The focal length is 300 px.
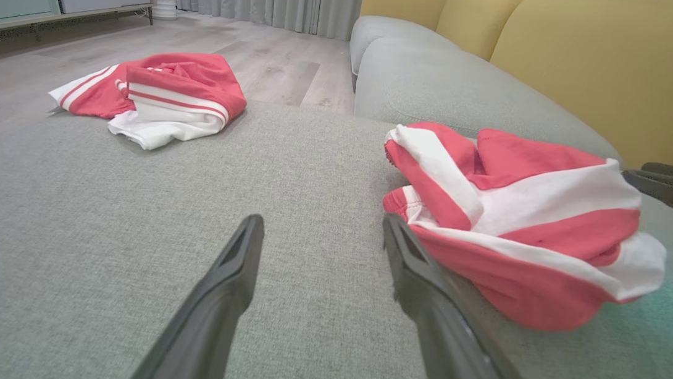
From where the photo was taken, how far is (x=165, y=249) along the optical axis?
0.591 ft

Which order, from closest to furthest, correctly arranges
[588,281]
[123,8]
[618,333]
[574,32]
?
[588,281]
[618,333]
[574,32]
[123,8]

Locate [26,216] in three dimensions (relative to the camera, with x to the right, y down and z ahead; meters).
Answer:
(-0.205, 0.018, 0.182)

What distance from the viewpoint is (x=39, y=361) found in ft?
0.41

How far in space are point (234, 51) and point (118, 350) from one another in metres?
2.36

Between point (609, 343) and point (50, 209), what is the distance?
0.37 m

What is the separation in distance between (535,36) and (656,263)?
135.3 cm

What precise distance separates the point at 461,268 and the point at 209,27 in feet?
10.65

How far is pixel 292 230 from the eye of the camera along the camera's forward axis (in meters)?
0.21

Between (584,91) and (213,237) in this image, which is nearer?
(213,237)

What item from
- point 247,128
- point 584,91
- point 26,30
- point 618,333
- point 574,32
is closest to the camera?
point 618,333

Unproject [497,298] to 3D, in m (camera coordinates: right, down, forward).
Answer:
(0.091, 0.062, 0.172)

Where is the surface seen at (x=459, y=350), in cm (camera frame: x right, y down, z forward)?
(2.7, 3.5, 6.5)

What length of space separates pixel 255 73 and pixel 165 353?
76.52 inches

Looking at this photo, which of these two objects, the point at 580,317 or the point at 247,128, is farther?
the point at 247,128

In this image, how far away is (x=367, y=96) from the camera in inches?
33.62

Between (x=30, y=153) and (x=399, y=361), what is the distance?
335 mm

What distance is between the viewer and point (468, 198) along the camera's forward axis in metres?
0.18

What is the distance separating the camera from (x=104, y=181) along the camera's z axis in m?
0.22

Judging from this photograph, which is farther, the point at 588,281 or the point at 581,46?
the point at 581,46

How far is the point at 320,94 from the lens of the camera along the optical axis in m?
1.68

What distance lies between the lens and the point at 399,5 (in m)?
2.53

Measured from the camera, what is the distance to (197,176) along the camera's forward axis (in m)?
0.24
